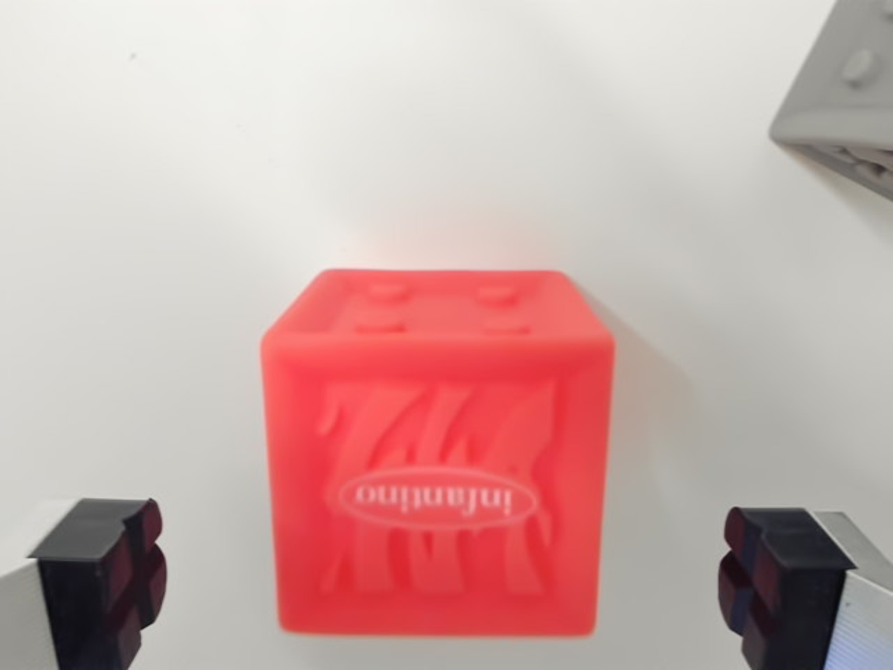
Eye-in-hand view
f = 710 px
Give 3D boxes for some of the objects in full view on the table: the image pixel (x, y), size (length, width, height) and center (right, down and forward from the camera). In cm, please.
1. red toy block: [437, 440], [5.3, 5.3, 5.4], [-0.1, 1.8, 13.8] cm

